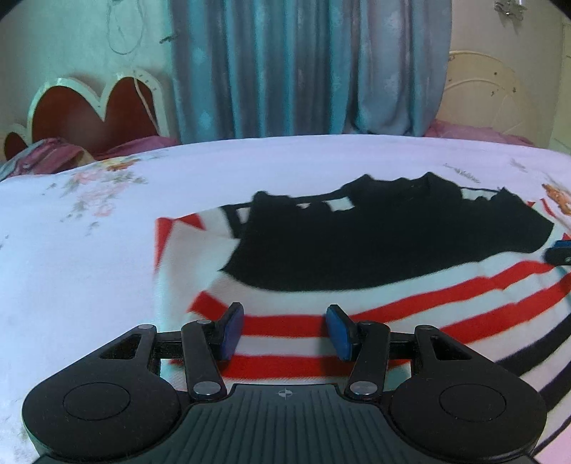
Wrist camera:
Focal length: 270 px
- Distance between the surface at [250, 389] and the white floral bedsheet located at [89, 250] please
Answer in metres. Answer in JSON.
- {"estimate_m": 0.239}
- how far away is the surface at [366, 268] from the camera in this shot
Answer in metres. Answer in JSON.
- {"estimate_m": 0.179}
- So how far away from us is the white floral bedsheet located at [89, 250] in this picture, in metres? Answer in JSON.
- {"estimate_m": 0.211}
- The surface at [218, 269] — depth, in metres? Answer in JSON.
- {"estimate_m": 0.173}
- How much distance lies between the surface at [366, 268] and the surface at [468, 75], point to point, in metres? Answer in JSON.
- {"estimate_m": 1.842}
